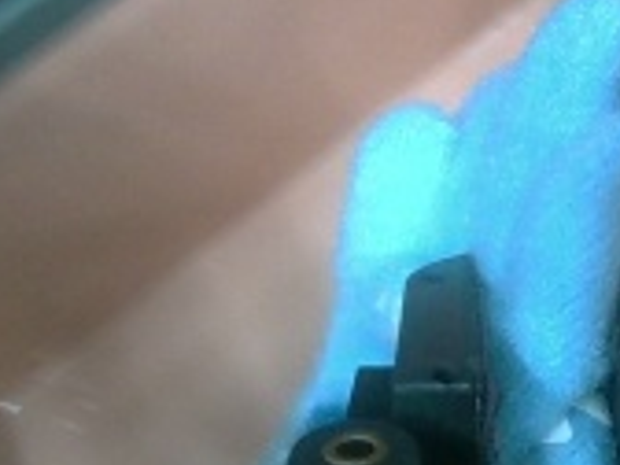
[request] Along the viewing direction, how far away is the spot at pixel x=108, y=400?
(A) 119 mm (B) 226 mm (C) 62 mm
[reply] (B)
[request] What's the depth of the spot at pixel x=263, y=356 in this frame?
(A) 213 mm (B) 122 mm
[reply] (A)
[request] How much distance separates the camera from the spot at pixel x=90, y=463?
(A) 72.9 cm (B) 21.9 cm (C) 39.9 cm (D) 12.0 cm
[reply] (B)
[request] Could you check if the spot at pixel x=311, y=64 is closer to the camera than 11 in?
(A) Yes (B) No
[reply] (A)
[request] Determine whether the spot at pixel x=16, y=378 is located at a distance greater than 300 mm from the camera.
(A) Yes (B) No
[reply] (B)
